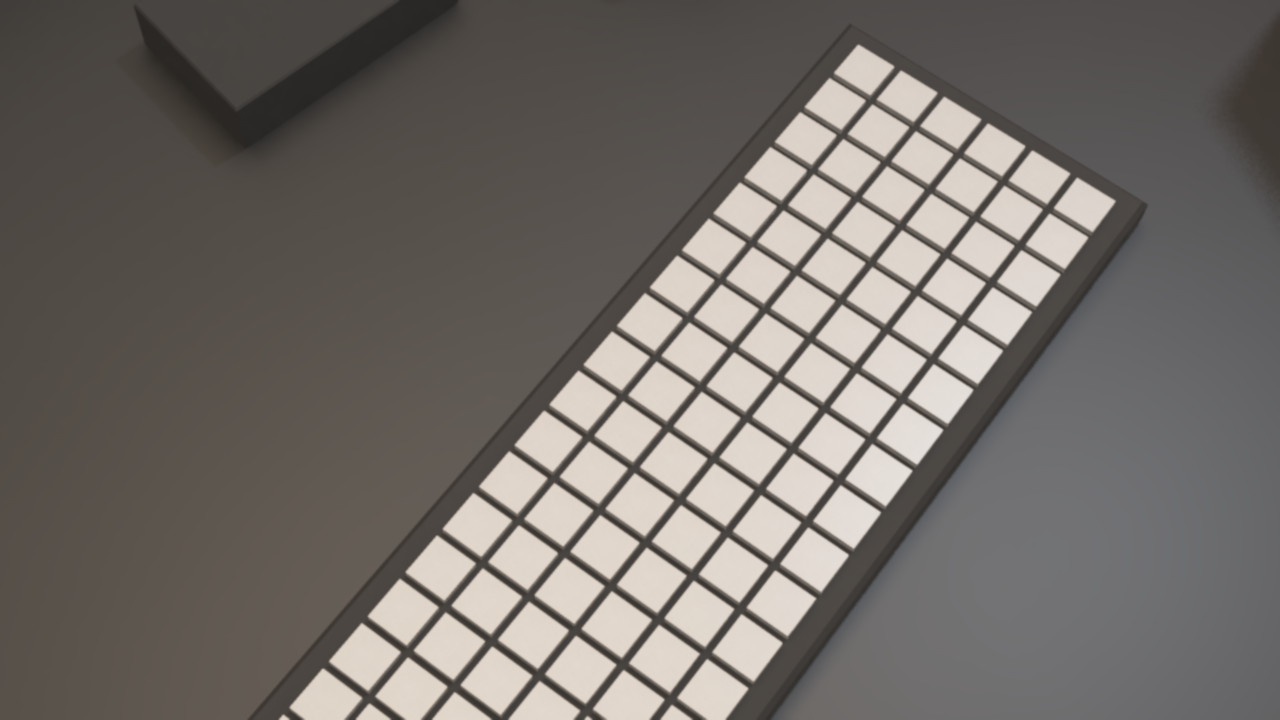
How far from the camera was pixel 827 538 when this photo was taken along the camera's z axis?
704 millimetres

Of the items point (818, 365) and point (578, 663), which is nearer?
point (578, 663)

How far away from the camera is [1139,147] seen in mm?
795

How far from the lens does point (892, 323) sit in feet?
2.434

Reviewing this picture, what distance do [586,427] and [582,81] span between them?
153 mm

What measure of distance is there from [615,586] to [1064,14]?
29.7cm

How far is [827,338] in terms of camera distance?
28.94 inches

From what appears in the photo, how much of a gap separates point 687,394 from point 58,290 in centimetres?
22.6

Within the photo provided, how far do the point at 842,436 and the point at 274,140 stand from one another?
0.238 m

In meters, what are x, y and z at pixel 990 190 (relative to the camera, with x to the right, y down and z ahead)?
(0.125, -0.061, 0.765)

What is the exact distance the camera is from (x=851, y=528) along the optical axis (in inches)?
27.67

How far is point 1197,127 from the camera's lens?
2.626 ft

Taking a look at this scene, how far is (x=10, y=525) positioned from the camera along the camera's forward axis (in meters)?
0.712

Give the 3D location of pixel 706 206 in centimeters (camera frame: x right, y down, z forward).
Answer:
(2.4, -5.5, 76.1)

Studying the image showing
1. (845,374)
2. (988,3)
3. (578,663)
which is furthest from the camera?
(988,3)

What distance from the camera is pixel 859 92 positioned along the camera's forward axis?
2.576ft

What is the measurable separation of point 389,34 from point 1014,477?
0.925 feet

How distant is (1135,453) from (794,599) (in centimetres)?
13.7

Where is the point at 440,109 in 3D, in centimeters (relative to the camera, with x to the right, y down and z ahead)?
(-7.4, -9.3, 79.4)

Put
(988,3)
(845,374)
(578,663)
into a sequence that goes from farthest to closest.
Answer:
(988,3)
(845,374)
(578,663)

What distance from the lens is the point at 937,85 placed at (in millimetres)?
788

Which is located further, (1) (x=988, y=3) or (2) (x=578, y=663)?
(1) (x=988, y=3)
